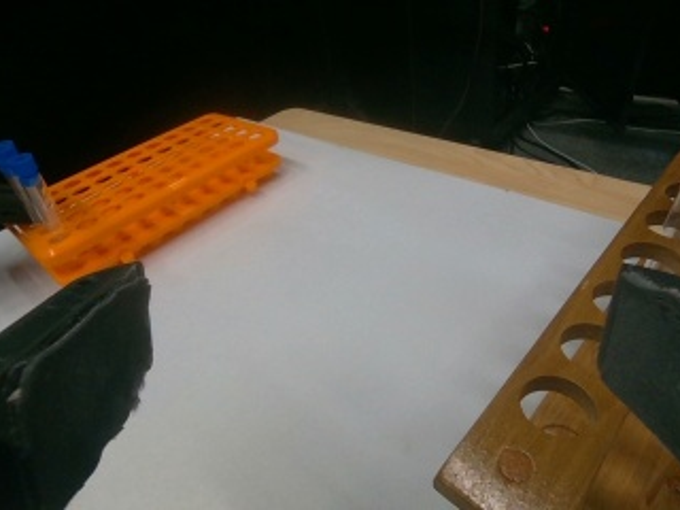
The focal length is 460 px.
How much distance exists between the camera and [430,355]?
278mm

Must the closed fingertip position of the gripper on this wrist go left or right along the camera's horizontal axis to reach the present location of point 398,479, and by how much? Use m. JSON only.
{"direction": "right", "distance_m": 0.023}

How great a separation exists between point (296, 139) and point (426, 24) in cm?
107.0

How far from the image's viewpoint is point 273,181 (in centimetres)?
47.8

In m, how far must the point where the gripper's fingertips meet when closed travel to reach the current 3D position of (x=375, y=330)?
0.192

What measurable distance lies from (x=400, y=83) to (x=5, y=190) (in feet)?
4.483

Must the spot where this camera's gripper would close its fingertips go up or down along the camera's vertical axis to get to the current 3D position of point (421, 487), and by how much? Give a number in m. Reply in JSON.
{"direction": "down", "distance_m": 0.103}

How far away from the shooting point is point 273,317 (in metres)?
0.321

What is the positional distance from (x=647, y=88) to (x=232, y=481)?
2.128 metres

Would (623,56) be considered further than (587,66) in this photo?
No

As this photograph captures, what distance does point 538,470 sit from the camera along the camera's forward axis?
0.444 feet

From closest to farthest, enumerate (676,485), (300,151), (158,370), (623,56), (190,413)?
1. (676,485)
2. (190,413)
3. (158,370)
4. (300,151)
5. (623,56)

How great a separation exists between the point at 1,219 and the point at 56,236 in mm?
44

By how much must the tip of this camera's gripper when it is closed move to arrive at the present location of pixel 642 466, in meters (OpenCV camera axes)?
(0.114, 0.077, 0.072)

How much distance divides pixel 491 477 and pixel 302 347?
0.574 feet

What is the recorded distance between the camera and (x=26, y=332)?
6.2cm

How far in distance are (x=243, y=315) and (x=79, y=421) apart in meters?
0.265

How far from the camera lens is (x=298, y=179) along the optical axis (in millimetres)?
477

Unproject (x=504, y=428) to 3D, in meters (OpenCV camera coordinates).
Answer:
(0.052, 0.055, 0.147)

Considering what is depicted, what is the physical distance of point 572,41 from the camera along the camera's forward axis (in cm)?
178.2

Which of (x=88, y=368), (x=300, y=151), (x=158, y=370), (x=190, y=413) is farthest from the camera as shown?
(x=300, y=151)

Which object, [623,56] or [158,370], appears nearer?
[158,370]

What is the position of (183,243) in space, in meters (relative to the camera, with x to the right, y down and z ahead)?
(-0.140, -0.010, 0.411)

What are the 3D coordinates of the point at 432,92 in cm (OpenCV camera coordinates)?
(30.3, -53.4, 152.2)

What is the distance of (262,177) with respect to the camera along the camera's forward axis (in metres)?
0.490

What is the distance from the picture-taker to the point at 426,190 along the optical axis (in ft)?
1.394
